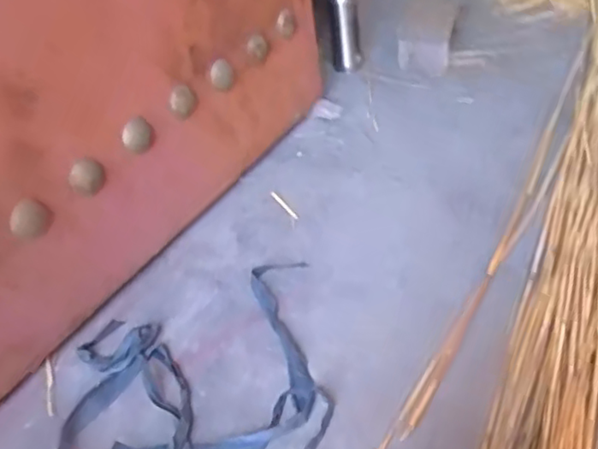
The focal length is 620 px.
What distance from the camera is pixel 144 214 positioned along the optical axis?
1.173m

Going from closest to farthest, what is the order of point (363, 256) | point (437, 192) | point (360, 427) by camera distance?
1. point (360, 427)
2. point (363, 256)
3. point (437, 192)

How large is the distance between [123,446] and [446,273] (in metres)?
0.605

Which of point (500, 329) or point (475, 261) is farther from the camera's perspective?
point (475, 261)

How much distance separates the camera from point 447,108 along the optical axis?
1.544 m

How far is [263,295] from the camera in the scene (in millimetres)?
1162

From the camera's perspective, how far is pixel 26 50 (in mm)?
921

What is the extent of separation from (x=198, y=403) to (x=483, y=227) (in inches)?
24.55

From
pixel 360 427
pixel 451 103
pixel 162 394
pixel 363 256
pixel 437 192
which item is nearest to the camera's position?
pixel 360 427

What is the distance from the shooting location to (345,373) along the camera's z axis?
3.323 feet

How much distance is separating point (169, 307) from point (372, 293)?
1.225 ft

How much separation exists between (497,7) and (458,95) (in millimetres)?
541

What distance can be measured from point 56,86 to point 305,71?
0.641 metres

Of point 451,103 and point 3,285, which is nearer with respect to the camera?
point 3,285

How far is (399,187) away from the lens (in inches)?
54.16

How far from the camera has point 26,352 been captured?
1.062 m

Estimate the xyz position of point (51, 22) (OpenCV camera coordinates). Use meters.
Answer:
(-0.341, -0.281, 0.932)

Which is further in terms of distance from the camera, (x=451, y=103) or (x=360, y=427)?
(x=451, y=103)

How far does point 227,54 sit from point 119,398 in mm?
660

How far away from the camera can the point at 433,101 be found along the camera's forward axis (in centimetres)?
157.4

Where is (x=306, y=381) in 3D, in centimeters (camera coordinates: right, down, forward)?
(1.4, 25.5, 101.5)

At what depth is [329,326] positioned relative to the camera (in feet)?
3.565

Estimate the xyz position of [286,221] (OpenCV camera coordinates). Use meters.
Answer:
(-0.024, -0.007, 1.312)
